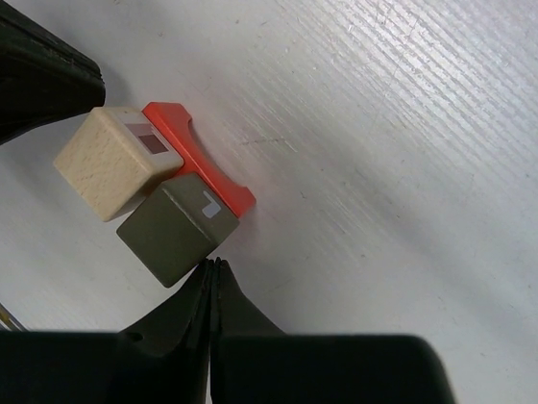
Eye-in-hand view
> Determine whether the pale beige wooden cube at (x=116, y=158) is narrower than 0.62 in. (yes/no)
no
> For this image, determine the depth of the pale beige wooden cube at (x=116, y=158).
about 5.0 in
